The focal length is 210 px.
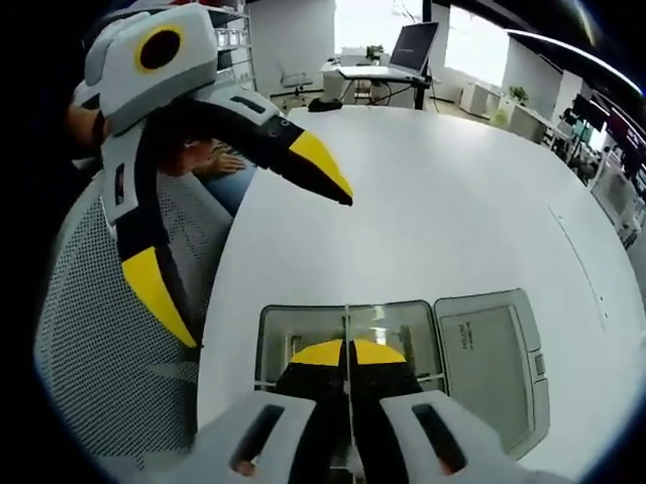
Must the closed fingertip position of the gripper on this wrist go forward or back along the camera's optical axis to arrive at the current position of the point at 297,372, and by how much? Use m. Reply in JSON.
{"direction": "back", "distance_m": 0.056}

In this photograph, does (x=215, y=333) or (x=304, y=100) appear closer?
(x=215, y=333)

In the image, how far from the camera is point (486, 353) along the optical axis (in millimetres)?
123

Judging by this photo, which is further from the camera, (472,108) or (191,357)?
(472,108)

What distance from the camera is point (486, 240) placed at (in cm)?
22.7

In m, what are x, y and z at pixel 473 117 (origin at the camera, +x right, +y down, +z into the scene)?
(2.595, -2.452, 2.958)

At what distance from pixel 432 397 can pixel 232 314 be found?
0.594 feet

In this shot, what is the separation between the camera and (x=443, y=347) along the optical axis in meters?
0.123

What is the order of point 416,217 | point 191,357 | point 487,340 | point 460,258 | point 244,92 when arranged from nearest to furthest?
1. point 244,92
2. point 487,340
3. point 191,357
4. point 460,258
5. point 416,217

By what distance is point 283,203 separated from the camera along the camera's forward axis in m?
0.269

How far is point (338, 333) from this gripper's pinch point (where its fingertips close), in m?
0.043

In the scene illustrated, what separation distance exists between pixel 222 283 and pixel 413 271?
0.196 meters

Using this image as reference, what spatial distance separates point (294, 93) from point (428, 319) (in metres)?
4.635

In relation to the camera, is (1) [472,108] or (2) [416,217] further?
(1) [472,108]

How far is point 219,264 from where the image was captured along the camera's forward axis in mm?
209

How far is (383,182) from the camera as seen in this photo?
0.295 meters

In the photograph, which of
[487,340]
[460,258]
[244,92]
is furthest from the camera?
[460,258]

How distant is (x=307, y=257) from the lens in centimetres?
21.6

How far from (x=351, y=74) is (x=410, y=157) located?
1.400ft

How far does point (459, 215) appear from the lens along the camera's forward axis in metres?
0.255

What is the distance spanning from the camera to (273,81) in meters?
3.169

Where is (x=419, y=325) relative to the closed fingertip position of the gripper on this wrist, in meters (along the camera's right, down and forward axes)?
(0.049, 0.006, 0.016)

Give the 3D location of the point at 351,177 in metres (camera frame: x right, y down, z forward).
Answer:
(0.018, -0.097, 0.301)

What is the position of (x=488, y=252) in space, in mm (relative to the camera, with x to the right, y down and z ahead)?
(182, 10, 216)

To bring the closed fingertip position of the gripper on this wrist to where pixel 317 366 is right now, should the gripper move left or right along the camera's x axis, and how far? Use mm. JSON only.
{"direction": "left", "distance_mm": 20}

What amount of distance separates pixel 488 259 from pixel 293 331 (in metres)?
0.228

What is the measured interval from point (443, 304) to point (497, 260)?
0.135 meters
